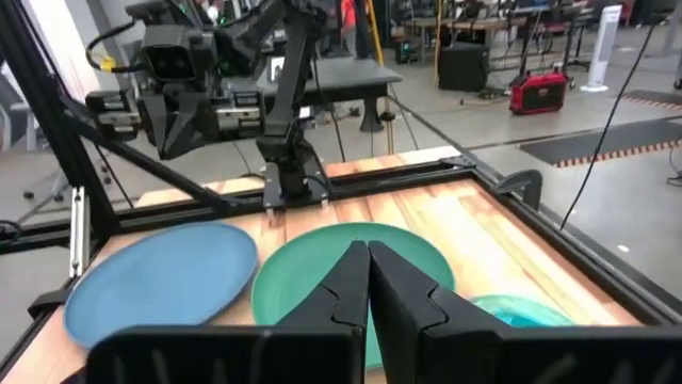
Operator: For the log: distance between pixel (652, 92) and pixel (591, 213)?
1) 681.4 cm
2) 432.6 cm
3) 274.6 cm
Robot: 3
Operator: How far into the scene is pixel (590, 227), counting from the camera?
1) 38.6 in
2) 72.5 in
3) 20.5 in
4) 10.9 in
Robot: 2
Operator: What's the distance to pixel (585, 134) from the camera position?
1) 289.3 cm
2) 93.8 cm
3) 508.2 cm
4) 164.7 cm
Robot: 1
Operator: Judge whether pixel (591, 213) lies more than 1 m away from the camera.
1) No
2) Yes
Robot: 2
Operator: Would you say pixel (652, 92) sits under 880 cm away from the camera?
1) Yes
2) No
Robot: 1
